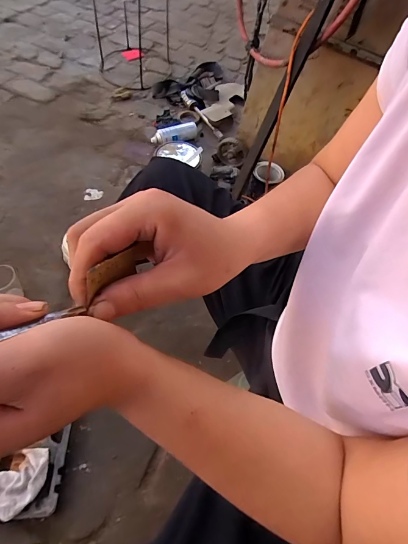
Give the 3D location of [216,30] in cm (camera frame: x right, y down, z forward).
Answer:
(8.0, -146.5, 190.4)

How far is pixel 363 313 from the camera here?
0.787 feet

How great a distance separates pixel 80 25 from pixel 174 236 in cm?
208.5

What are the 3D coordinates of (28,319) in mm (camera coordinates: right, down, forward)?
(-85, 21, 174)

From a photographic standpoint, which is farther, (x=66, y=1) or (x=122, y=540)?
(x=66, y=1)

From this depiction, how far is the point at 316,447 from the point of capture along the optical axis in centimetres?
25.7

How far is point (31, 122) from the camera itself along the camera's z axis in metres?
1.30

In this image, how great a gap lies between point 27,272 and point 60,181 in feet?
1.18

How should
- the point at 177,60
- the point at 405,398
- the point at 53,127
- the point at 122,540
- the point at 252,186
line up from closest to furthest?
the point at 405,398
the point at 122,540
the point at 252,186
the point at 53,127
the point at 177,60

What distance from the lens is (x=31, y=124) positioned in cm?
129.9

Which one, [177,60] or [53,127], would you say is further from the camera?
[177,60]

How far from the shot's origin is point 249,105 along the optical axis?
1.07m

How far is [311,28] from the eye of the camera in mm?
749

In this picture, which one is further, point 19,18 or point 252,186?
point 19,18

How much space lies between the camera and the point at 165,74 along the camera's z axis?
1590mm

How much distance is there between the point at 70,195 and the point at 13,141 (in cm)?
35.1

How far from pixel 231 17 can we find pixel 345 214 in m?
2.38

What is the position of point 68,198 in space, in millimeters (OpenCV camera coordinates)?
(-457, -258, 1151)

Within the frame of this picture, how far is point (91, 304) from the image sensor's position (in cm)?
19.9

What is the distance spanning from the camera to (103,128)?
1.35 m

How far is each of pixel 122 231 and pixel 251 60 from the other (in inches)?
41.49

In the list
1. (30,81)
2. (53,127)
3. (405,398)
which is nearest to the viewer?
(405,398)

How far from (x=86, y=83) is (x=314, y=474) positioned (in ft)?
5.57
